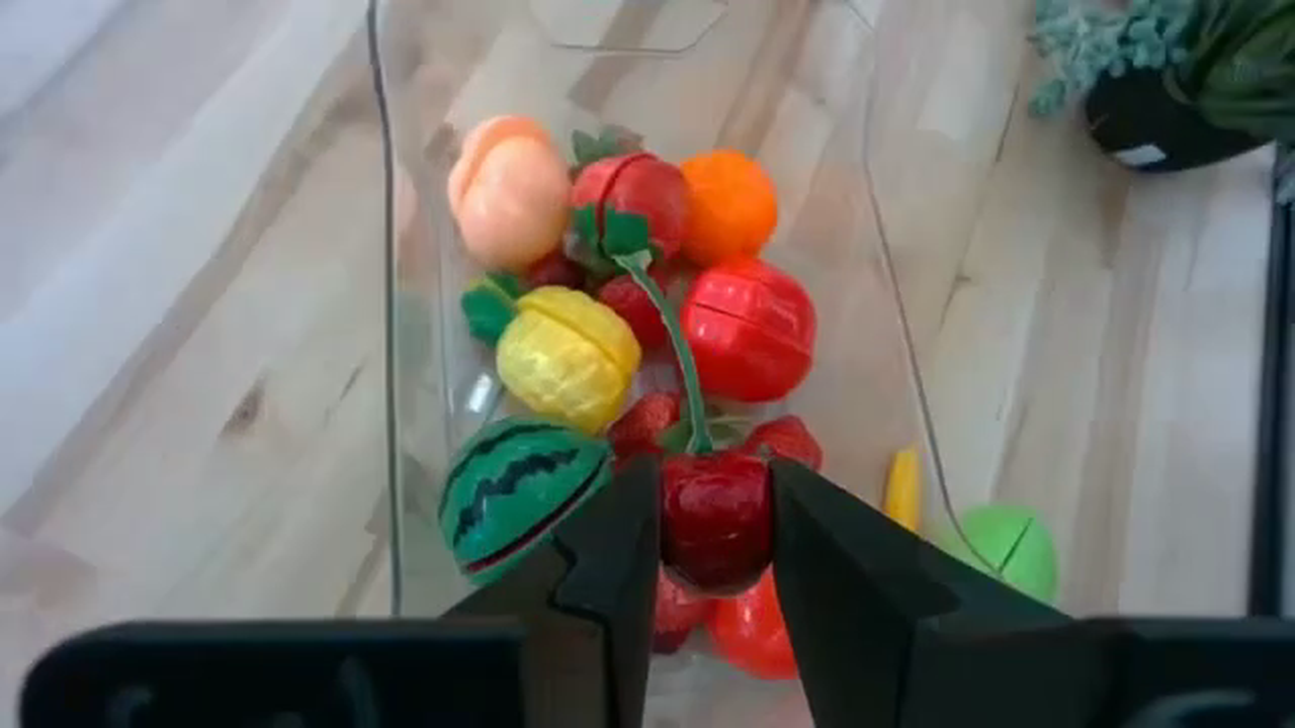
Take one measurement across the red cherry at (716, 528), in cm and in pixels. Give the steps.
True size ≈ 2.1 cm
Endpoints: (716, 453), (716, 593)
Apparent size = 593 − 453 = 140 px
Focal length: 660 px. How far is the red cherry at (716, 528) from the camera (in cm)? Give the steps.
Depth = focal length × true size / apparent size = 660 × 2.1 / 140 = 9.9 cm
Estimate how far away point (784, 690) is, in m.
0.259
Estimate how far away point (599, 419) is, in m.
0.238
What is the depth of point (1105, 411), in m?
0.332
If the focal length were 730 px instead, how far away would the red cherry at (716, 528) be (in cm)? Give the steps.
Depth = focal length × true size / apparent size = 730 × 2.1 / 140 = 10.9 cm
